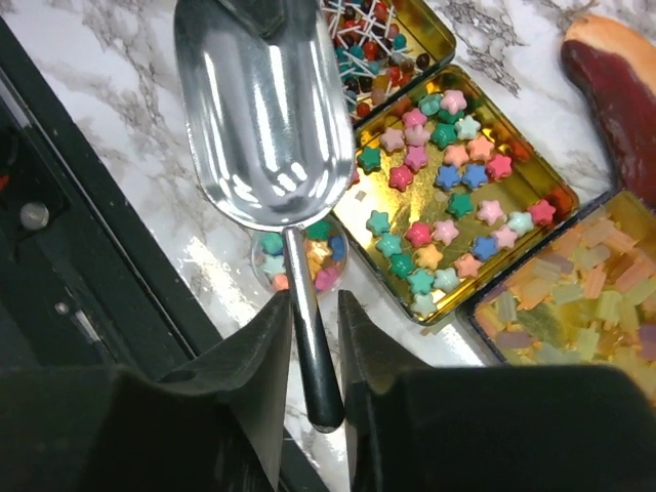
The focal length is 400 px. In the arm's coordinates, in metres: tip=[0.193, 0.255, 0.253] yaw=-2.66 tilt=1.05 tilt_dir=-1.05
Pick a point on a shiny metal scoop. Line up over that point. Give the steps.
Shiny metal scoop: at (270, 122)
Where the gripper would land: (314, 301)
Offset right in the image: about -0.016 m
Offset up in the image: about 0.068 m
Image right, in the arm's axes = (cos(yaw), sin(yaw)) = (cos(-2.66), sin(-2.66)) = (-0.886, -0.463)
Image up, in the arm's axes = (-sin(yaw), cos(yaw)) = (0.463, -0.886)
Move = offset right * image right + offset up * image up = -0.016 * (-0.886, -0.463) + 0.068 * (0.463, -0.886) = (0.046, -0.053) m
New position = tip + move = (0.193, 0.255) + (0.046, -0.053) = (0.239, 0.202) m
Length of the move = sqrt(0.046^2 + (-0.053)^2) = 0.070 m
Lined up already (within 0.02 m)? 0.070 >= 0.02, so no
